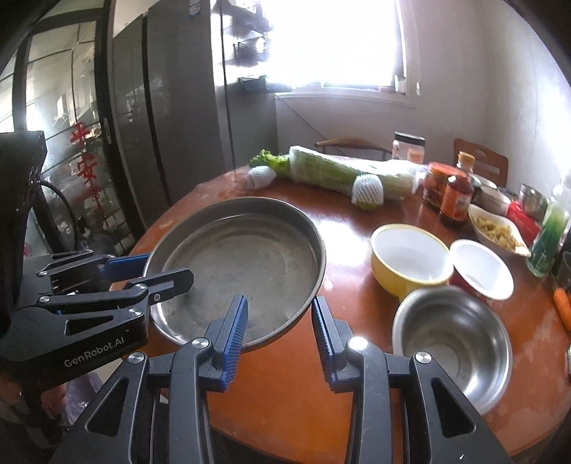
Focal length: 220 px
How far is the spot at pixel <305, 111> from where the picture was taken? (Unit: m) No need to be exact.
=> 1.25
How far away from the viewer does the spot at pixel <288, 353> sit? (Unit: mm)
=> 191
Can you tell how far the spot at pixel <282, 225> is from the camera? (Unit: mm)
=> 185
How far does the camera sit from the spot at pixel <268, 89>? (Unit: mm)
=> 873
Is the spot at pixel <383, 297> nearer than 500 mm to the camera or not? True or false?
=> True.
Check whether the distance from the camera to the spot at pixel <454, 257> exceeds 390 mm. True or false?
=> False.
